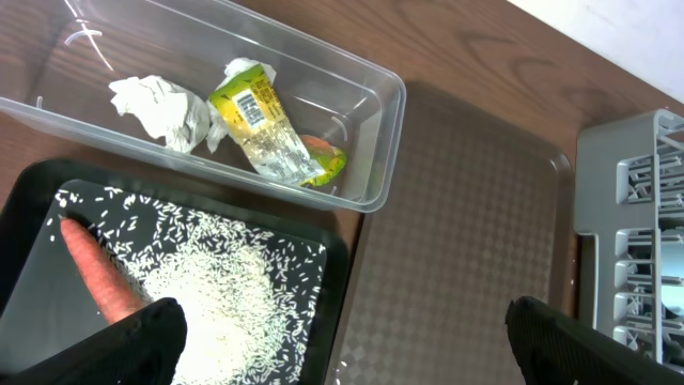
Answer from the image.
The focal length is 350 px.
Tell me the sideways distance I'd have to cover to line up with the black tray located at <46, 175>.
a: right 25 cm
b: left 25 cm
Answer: b
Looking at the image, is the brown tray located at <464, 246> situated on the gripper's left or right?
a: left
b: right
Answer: b
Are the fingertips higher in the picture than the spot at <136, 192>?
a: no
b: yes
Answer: a
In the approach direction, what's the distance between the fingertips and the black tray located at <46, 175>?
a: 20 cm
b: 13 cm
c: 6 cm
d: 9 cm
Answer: a
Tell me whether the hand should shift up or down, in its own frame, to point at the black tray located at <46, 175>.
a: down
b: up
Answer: a
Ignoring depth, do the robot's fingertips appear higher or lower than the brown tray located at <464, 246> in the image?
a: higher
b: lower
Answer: b
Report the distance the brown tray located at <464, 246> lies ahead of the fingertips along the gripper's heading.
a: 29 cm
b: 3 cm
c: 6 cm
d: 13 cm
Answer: a
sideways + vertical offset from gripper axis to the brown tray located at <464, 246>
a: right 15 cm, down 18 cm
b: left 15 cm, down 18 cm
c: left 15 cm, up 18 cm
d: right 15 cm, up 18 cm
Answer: a
